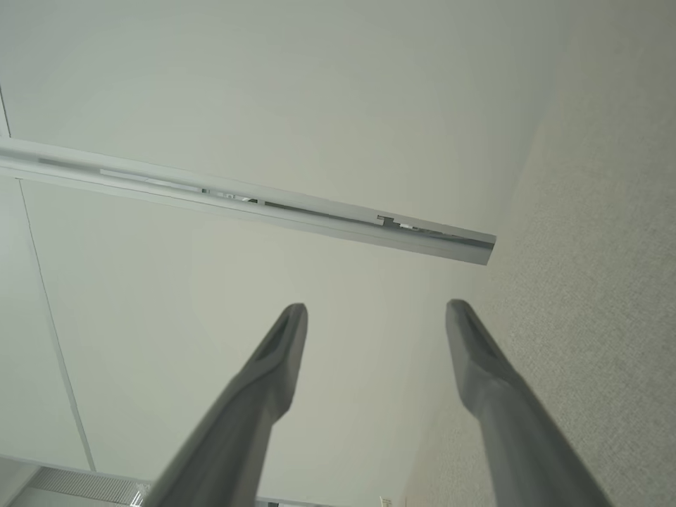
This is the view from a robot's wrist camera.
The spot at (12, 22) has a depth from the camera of 611 mm.
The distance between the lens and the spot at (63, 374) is 914 mm.
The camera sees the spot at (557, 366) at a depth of 243 mm.
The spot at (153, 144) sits 690 mm from the camera.
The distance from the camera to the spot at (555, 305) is 267 mm.
